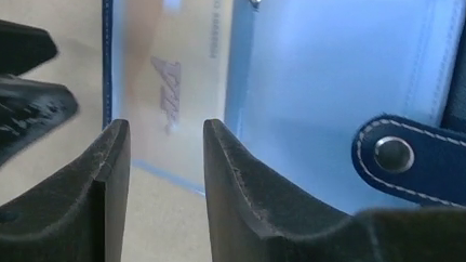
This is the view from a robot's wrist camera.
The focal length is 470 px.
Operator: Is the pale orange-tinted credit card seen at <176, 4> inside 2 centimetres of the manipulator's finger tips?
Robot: nope
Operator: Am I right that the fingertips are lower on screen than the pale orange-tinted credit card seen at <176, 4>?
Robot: Yep.
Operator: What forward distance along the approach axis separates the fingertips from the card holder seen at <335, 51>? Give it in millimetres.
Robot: 17 millimetres from the fingertips.
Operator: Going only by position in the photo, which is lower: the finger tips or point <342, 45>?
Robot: The finger tips are lower in the photo.
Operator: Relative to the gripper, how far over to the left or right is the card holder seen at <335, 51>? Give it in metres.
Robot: Something like 0.053 metres to the right.
